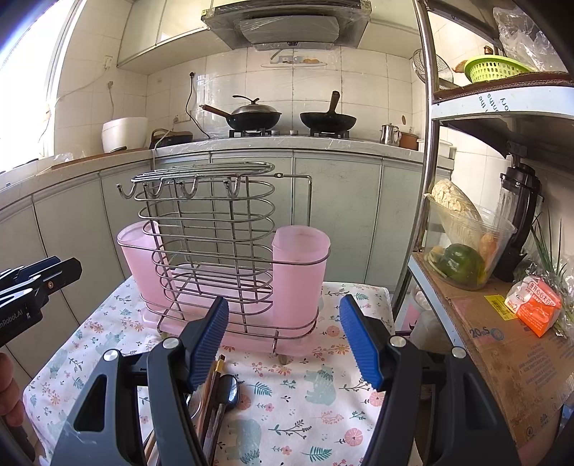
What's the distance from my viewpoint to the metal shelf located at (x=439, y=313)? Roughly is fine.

0.34 m

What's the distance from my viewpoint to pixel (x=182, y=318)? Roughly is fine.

0.28 m

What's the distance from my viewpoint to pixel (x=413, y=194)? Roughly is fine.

0.88 m

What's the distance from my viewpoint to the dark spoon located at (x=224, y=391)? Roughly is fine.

0.21 m

